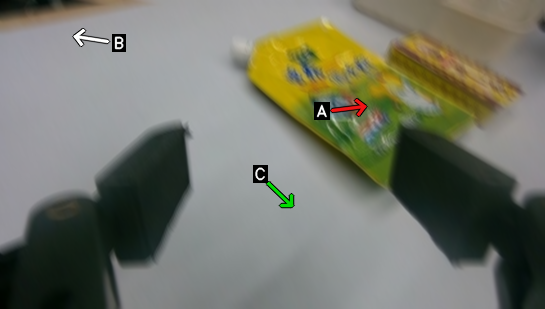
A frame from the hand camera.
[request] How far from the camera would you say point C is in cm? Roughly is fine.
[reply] 19
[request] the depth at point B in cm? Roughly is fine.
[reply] 29
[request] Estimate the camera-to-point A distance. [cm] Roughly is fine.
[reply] 23
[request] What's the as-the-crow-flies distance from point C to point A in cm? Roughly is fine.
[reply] 10
